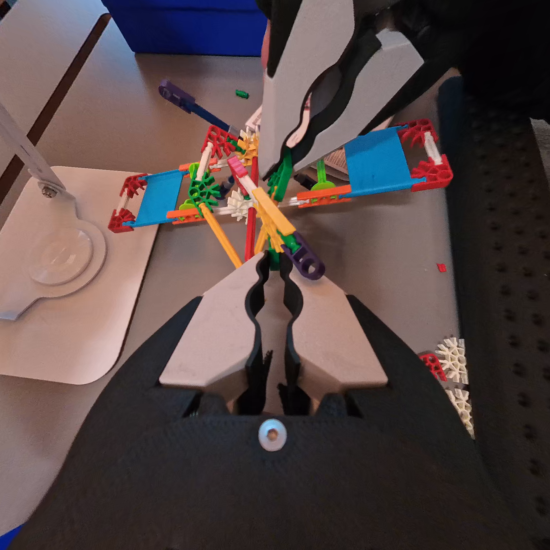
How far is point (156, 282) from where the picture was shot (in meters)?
0.23

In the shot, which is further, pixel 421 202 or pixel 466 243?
pixel 421 202

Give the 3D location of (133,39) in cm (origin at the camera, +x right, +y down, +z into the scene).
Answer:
(-20.0, -33.2, 32.5)

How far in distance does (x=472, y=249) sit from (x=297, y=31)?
231 mm

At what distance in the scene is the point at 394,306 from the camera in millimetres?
222

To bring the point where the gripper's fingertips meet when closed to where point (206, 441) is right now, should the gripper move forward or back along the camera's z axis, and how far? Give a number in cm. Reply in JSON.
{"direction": "back", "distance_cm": 10.3}

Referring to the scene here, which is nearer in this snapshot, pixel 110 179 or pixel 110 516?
pixel 110 516

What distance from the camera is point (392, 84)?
0.12 meters

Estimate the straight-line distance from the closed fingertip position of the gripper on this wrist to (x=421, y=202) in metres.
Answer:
0.20

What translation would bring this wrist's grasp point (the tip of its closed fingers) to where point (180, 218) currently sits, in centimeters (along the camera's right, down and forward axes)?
(-7.4, -2.9, 3.0)

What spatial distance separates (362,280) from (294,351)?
18.0cm

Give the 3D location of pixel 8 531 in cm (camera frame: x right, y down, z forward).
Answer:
(-20.0, 19.3, 17.3)

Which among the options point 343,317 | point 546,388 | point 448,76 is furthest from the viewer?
point 448,76

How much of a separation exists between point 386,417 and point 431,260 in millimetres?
230

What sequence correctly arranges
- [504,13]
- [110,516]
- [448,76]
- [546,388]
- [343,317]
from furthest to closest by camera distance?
[448,76]
[504,13]
[546,388]
[343,317]
[110,516]

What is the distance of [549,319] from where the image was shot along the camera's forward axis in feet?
0.64

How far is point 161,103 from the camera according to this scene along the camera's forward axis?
12.24 inches

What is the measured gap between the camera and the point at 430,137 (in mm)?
159

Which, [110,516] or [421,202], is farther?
[421,202]

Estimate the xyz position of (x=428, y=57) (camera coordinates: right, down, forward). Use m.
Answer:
(0.072, -0.102, 0.108)

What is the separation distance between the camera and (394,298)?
225 mm

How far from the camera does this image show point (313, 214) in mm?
255

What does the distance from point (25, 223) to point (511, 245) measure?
495mm

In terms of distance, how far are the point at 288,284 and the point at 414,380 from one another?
5.7cm

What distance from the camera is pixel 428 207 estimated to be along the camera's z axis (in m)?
0.26

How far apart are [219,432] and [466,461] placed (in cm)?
5.3

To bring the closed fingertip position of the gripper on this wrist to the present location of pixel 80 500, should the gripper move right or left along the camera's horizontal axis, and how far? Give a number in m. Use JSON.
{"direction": "left", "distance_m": 0.035}
